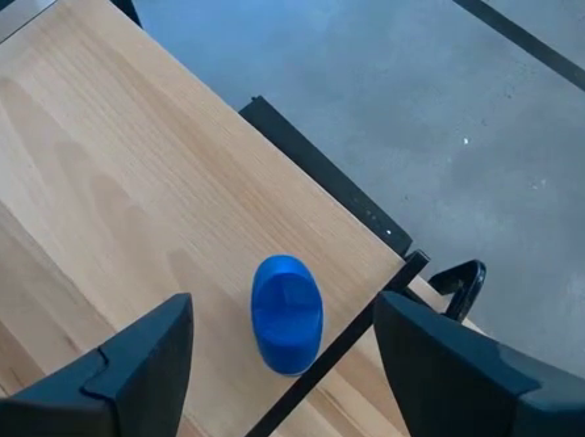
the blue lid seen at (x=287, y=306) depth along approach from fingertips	0.11 m
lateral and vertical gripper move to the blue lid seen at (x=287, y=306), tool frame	right by 0.01 m, down by 0.06 m
